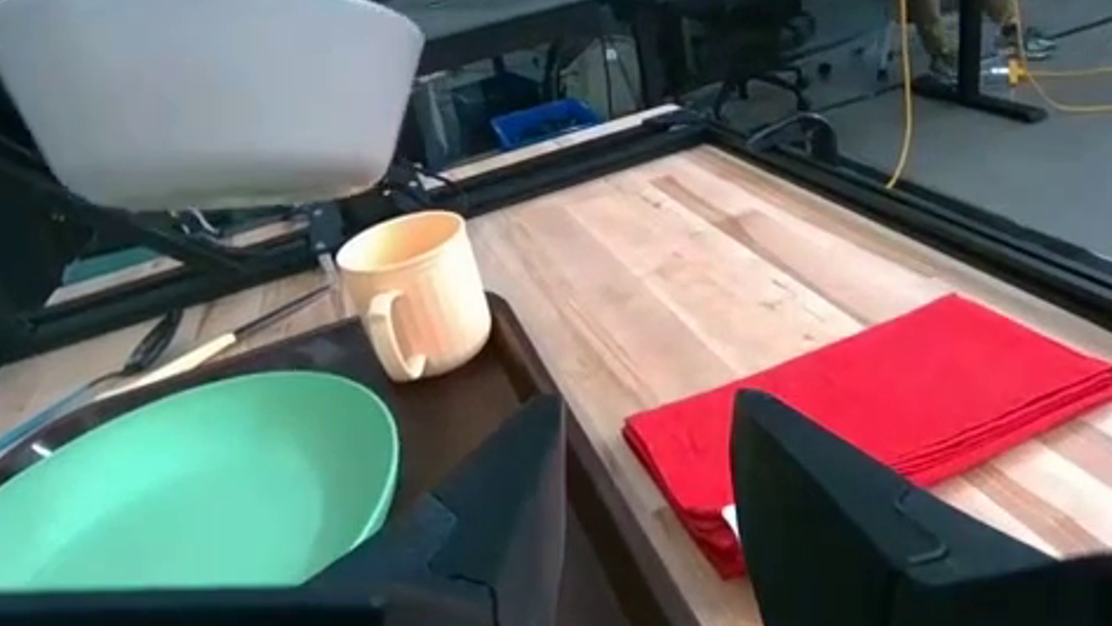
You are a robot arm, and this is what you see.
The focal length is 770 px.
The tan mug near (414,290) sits 0.472 m from the camera.
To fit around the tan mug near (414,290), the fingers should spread 0.086 m.
